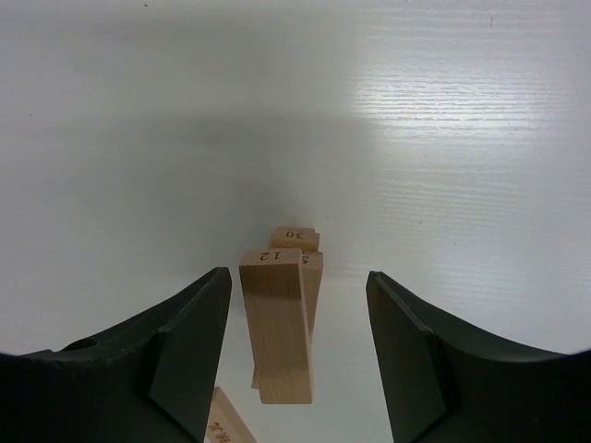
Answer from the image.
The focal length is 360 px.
Distance from camera: which is greater, pixel 391,103 or pixel 54,259? Tell me briefly.
Comparing pixel 54,259 and pixel 391,103, the more distant object is pixel 54,259.
Distance from camera: which is greater, pixel 450,274 or pixel 538,129? Tell me briefly.
Comparing pixel 538,129 and pixel 450,274, the more distant object is pixel 450,274.
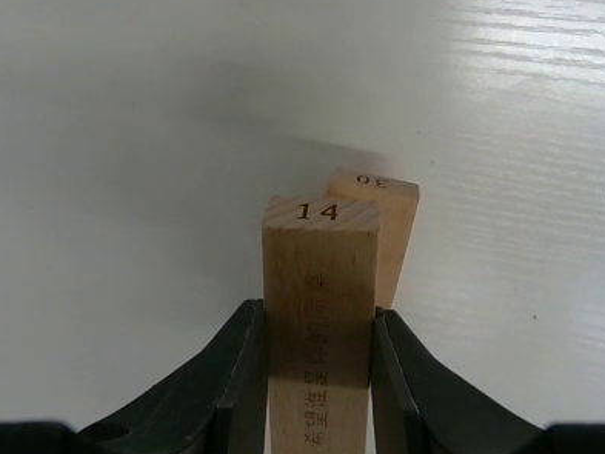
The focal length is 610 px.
Distance from camera: which is greater, pixel 123,411 or pixel 381,11? Tell me briefly.
Comparing pixel 381,11 and pixel 123,411, the more distant object is pixel 381,11.
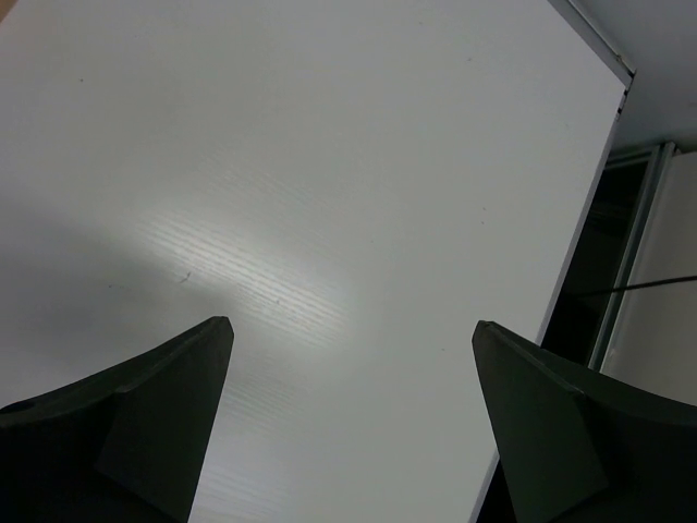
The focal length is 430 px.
Distance from camera: which is greater, pixel 663,281 or pixel 464,465? Tell me briefly.
Comparing pixel 464,465 and pixel 663,281, the more distant object is pixel 663,281.
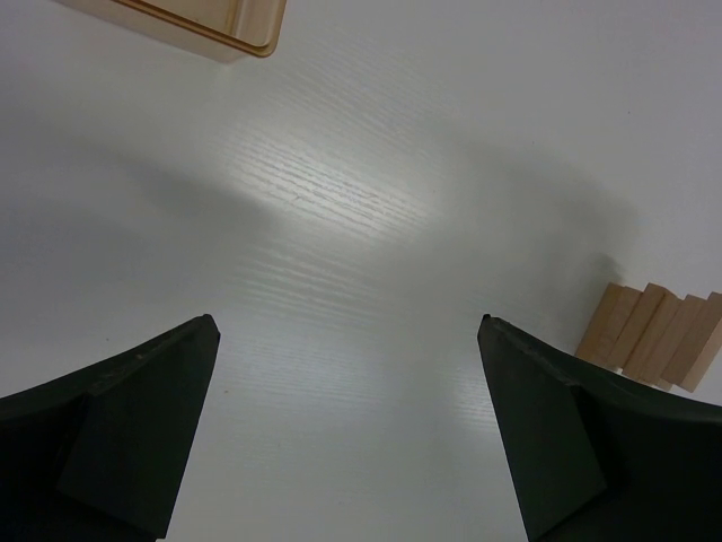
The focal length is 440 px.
Distance from camera: which is greater, pixel 281,398 or pixel 142,448? Tell me briefly.
Comparing pixel 142,448 and pixel 281,398, the more distant object is pixel 281,398.
